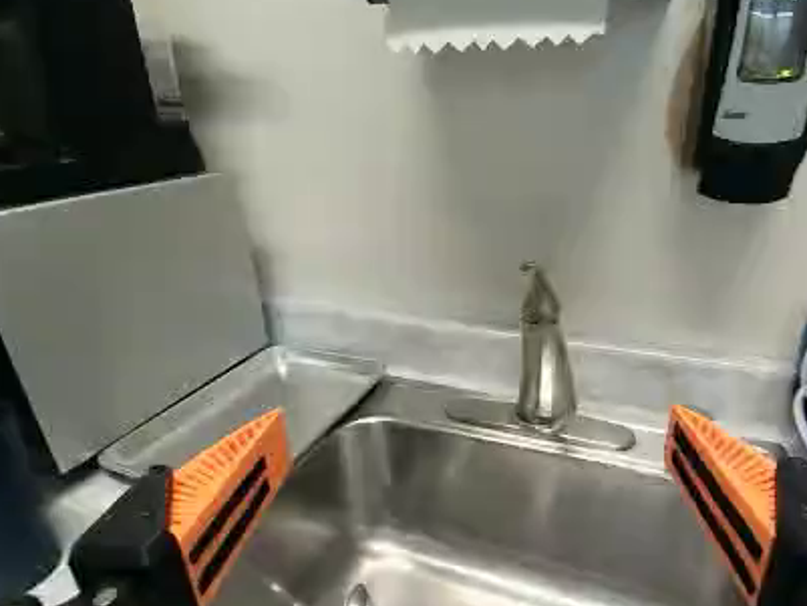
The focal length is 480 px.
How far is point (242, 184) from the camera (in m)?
0.78
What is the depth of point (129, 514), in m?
0.11
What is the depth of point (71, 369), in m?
0.52
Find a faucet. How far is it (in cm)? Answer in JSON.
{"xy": [546, 407], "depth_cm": 62.6}
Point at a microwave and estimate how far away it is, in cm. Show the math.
Pixel: (85, 311)
Edge pixels: (33, 204), (49, 469)
Apparent size = √((49 − 33)² + (469 − 204)²) = 265 px
Physical size ≈ 28.2 cm
Distance = focal length × physical size / apparent size = 480 × 28.2 / 265 = 51.1 cm
